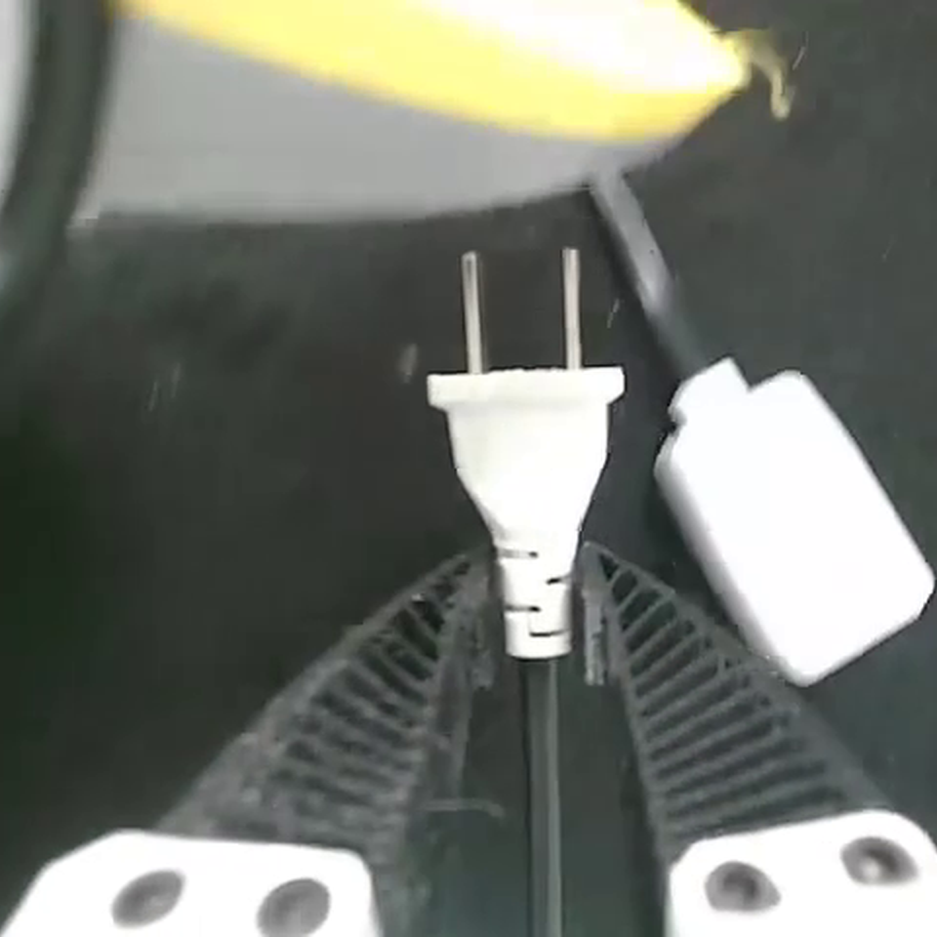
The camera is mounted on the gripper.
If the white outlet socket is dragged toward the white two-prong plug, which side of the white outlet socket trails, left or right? Right.
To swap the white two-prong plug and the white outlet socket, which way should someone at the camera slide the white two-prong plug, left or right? Right.
